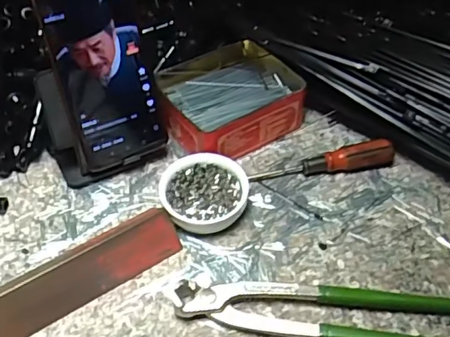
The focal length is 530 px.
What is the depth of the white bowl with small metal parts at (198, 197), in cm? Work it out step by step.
Edge pixels: (158, 193), (248, 193)
True span ≈ 7.5 cm
Span in pixels = 248 - 158 = 90 px
Distance = focal length · true span / span in pixels = 530 · 7.5 / 90 = 44.2 cm
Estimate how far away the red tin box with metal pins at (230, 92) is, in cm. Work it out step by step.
Edge pixels: (169, 133), (304, 80)
True span ≈ 14.0 cm
Span in pixels = √((304 - 169)² + (133 - 80)²) = 145 px
Distance = focal length · true span / span in pixels = 530 · 14.0 / 145 = 51.2 cm
